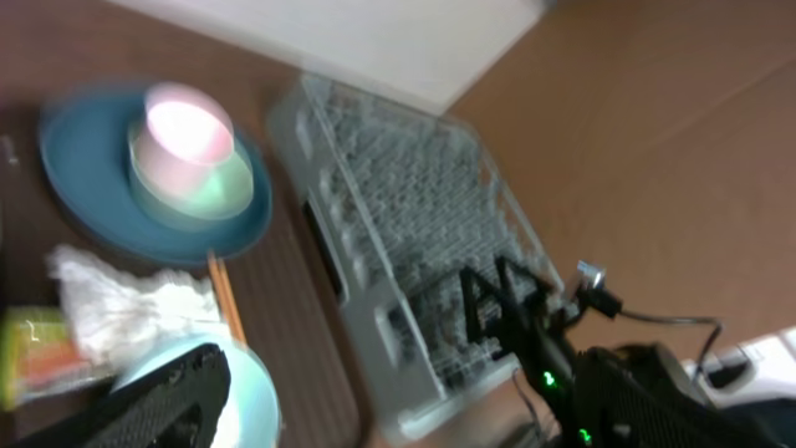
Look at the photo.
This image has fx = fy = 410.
gap between jaw tips and the pink cup?
=> 37.6 cm.
